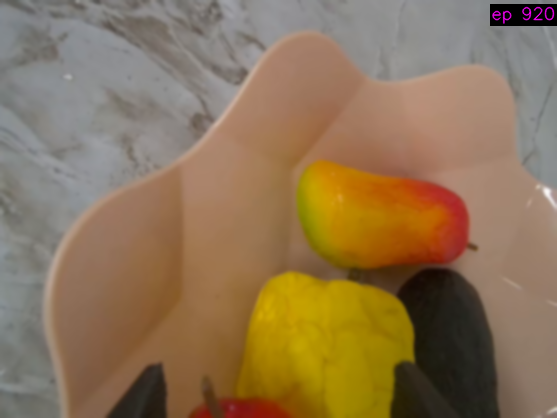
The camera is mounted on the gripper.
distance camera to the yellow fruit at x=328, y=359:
13.1 centimeters
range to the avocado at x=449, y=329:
16.9 centimeters
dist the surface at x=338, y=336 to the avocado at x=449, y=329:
6.3 centimeters
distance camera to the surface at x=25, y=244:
15.5 centimeters
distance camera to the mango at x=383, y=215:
15.7 centimeters
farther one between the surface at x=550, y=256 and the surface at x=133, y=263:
the surface at x=550, y=256
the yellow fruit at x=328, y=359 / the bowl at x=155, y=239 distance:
6.6 centimeters
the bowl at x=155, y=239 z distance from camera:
12.7 centimeters
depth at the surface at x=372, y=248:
15.7 centimeters
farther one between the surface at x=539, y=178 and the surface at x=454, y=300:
the surface at x=539, y=178
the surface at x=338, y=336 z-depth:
13.5 centimeters
